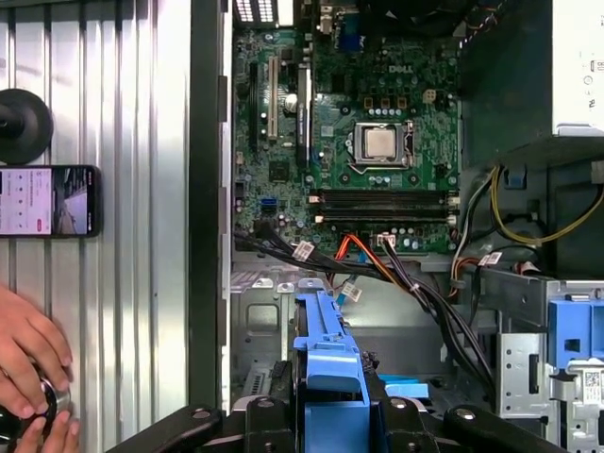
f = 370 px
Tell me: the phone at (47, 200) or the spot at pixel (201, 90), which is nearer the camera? The spot at pixel (201, 90) is the nearer one.
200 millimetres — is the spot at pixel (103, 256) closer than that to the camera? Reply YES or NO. NO
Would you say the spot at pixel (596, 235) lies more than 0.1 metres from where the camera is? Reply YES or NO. YES
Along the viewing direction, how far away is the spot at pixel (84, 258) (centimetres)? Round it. Roughly 42 centimetres.
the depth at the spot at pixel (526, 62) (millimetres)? Looks like 300 millimetres.
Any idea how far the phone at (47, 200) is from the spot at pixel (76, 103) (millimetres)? Estimated: 114 millimetres.
